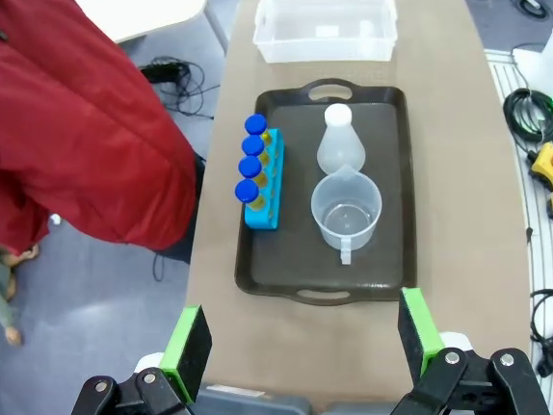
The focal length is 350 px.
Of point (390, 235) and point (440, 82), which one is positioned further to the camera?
point (440, 82)

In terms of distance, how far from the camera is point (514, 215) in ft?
1.697

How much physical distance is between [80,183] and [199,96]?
60.99 inches

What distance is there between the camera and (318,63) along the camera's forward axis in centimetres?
70.0

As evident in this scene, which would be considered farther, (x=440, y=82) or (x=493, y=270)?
(x=440, y=82)

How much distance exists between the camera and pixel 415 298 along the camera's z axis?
0.404 ft

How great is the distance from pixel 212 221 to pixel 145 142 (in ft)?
0.640

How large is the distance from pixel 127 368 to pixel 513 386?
1.786 meters

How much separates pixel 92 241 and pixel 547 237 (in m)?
2.004

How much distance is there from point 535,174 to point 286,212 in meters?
0.585

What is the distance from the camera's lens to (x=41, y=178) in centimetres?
44.5

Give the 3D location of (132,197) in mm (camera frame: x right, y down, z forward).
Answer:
(-264, -18, 606)

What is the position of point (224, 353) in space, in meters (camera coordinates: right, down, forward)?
(-0.085, 0.244, 0.543)

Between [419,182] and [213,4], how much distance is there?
7.038ft

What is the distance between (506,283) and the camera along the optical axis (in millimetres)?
485

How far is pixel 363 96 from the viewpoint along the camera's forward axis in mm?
639

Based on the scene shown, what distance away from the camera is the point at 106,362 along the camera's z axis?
1514mm

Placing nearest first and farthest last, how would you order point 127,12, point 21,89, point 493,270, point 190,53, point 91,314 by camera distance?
point 21,89 < point 493,270 < point 127,12 < point 91,314 < point 190,53

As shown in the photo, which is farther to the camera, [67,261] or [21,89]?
[67,261]

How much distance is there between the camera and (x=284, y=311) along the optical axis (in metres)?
0.549

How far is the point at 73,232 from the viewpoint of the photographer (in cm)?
181.9

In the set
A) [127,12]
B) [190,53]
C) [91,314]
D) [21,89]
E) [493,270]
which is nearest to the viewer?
[21,89]

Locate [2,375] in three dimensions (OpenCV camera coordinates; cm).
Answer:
(-181.6, 111.3, 160.5)
